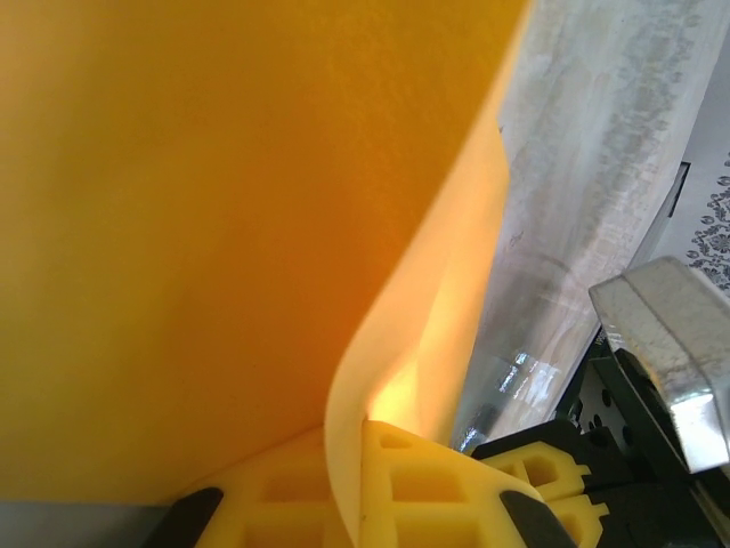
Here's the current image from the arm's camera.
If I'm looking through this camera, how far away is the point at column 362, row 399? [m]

The camera is 0.094 m from the point at column 362, row 399.

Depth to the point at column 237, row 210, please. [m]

Around 0.067 m.

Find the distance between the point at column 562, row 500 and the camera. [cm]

13.3 cm, roughly.

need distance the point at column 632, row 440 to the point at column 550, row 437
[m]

I get 0.024 m.

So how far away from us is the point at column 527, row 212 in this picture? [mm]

I'd say 144 mm.

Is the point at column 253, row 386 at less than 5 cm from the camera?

nope

